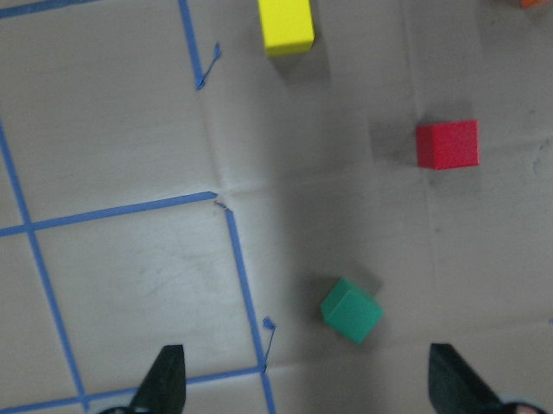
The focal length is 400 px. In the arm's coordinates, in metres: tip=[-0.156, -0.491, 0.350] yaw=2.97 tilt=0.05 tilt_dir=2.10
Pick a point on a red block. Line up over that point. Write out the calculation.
Red block: at (446, 146)
Spot straight below the gripper: (281, 212)
Gap right in the picture ≈ 0.174 m
Gap up in the picture ≈ 0.079 m
Picture right, in the arm's axes = (cos(yaw), sin(yaw)) = (cos(2.97), sin(2.97)) = (-0.985, 0.171)
Picture up, in the arm's axes = (-sin(yaw), cos(yaw)) = (-0.171, -0.985)
Move = gap right × picture right + gap up × picture up = 0.174 × (-0.985, 0.171) + 0.079 × (-0.171, -0.985) = (-0.185, -0.048) m
New position = tip + move = (-0.156, -0.491) + (-0.185, -0.048) = (-0.341, -0.539) m
Length of the move = √((-0.185)² + (-0.048)²) = 0.191 m
Already lined up (within 0.02 m)? 0.191 ≥ 0.02, so no
